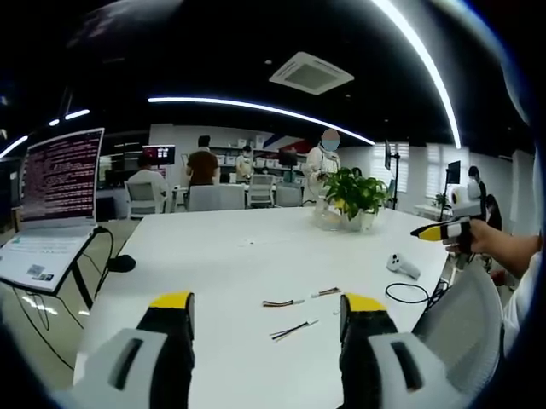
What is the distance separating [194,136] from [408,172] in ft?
21.812

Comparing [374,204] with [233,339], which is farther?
[374,204]

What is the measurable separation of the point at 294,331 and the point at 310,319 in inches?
1.67

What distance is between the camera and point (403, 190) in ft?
14.546

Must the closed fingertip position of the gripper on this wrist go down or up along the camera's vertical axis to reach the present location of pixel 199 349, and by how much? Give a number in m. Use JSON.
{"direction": "down", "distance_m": 0.171}

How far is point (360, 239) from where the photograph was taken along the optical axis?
2.489ft

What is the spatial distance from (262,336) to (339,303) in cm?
19.1

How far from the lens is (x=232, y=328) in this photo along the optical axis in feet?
0.882

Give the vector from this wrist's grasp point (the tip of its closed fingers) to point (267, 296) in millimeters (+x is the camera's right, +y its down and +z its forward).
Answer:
(-5, 141, 250)

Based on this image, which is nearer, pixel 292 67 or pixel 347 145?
pixel 292 67

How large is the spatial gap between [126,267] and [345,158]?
6764mm

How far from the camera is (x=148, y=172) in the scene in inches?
71.30

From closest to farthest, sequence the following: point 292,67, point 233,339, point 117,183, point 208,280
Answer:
point 233,339 → point 208,280 → point 292,67 → point 117,183

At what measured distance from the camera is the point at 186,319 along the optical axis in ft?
0.232

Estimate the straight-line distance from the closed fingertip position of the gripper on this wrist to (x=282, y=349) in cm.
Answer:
20.4

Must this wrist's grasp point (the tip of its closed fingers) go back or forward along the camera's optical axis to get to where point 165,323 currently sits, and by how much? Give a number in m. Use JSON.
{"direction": "back", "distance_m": 0.062}

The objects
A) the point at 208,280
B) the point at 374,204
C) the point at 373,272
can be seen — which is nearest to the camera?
the point at 208,280

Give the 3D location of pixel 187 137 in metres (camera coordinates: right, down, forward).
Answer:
(-2.524, -2.224, 4.682)

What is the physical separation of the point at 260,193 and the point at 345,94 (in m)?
2.557

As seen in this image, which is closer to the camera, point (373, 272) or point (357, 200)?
point (373, 272)

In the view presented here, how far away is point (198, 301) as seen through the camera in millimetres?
330

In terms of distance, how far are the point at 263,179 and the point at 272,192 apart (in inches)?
16.20

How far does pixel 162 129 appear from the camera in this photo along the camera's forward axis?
4.287 meters

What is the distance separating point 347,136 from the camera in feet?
17.746

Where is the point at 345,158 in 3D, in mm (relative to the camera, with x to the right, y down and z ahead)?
(2710, -1917, 5988)

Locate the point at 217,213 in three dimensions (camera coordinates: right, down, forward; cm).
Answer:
(-34.5, 1.4, 113.8)

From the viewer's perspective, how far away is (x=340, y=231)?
0.887 m
